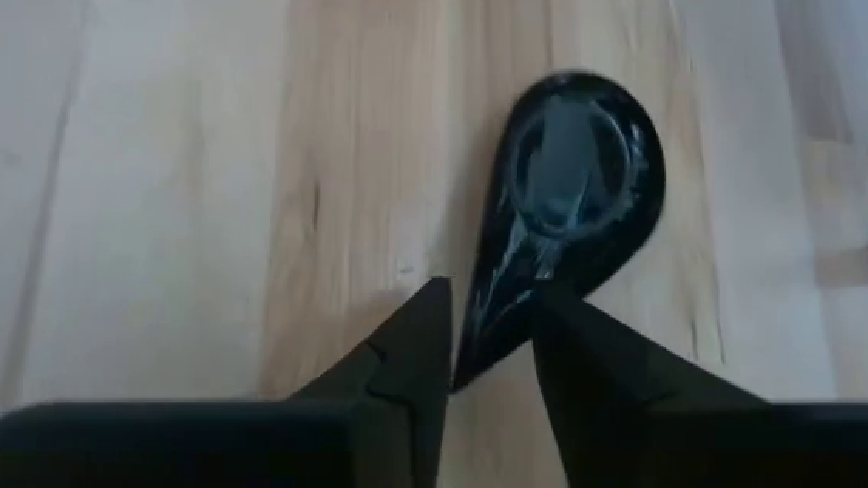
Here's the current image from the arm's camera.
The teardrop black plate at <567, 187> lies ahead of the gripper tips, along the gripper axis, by 0.02 m.
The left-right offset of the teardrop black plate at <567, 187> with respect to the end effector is 0.02 m to the right.
